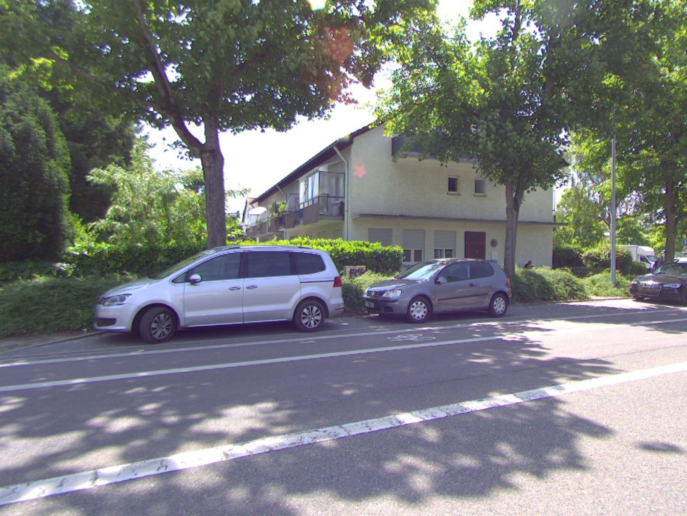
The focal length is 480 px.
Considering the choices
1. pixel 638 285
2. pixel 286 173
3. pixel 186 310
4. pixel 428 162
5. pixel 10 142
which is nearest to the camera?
pixel 186 310

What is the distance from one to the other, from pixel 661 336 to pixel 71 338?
10.6 meters

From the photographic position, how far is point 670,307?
13834 mm

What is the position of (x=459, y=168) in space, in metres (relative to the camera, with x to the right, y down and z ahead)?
(6.03, -4.47, 24.66)

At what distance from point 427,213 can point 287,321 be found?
44.3 feet

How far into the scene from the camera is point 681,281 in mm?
16333

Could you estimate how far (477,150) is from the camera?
51.2 ft

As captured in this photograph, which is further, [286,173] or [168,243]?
[286,173]

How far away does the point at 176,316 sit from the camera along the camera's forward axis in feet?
29.1

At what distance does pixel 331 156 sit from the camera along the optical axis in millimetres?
25529

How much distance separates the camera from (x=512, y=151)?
49.7 feet

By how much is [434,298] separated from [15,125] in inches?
455

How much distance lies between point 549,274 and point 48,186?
16025 mm

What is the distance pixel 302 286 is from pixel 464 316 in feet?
14.3

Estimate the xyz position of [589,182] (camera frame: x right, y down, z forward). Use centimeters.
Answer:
(1551, -456, 2938)

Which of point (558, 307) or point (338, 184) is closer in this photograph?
point (558, 307)

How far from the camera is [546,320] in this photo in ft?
35.8

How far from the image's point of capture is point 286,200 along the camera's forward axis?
31.9 metres

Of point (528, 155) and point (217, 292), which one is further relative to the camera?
point (528, 155)

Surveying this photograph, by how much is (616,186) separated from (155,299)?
74.9ft

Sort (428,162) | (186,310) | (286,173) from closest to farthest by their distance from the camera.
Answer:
(186,310) < (428,162) < (286,173)

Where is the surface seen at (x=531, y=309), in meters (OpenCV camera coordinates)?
(5.29, 1.39, 13.23)

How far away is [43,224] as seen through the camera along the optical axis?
1394 centimetres
